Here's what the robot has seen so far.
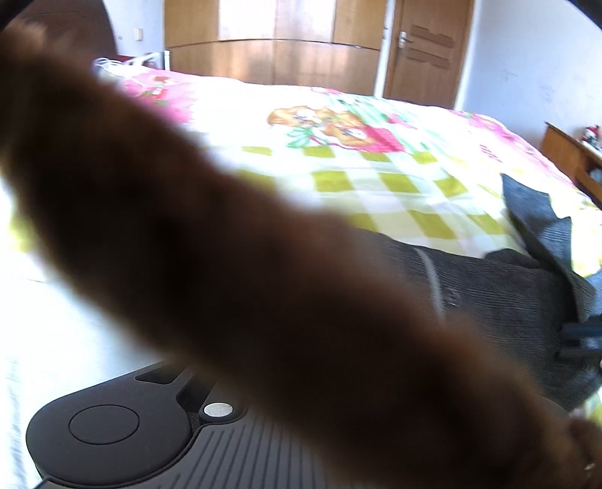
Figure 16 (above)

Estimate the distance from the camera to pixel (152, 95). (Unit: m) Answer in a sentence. Seen from the camera, pixel (152, 95) lies at a depth of 0.72 meters.
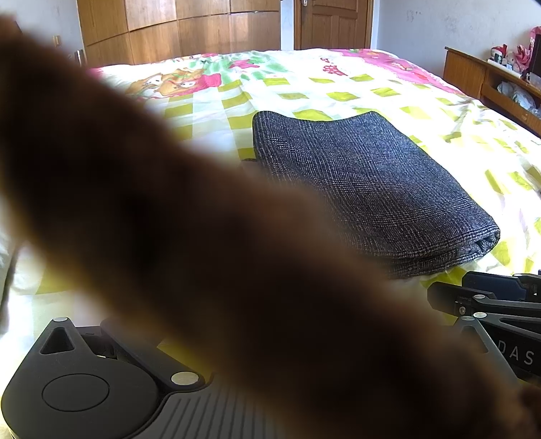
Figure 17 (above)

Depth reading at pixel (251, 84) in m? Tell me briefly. Along the camera's viewing axis, pixel (251, 84) is 0.54 meters out.
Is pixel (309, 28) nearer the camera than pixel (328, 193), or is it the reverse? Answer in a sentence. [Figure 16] Between pixel (309, 28) and pixel (328, 193), the lens is nearest to pixel (328, 193).
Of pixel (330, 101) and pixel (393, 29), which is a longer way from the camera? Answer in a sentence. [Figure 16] Looking at pixel (330, 101) and pixel (393, 29), the one further back is pixel (393, 29).
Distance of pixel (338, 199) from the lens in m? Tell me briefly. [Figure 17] The depth at pixel (338, 199) is 0.21 meters.
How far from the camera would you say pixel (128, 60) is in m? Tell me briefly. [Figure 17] The distance between the lens and pixel (128, 60) is 1.75 meters.
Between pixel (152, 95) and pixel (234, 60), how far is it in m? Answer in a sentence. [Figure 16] Measured in 3D, the distance from pixel (234, 60) to pixel (152, 95) is 1.34 meters.
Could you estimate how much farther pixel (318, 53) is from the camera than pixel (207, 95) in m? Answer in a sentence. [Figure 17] The additional distance from the camera to pixel (318, 53), beyond pixel (207, 95), is 0.39 meters.
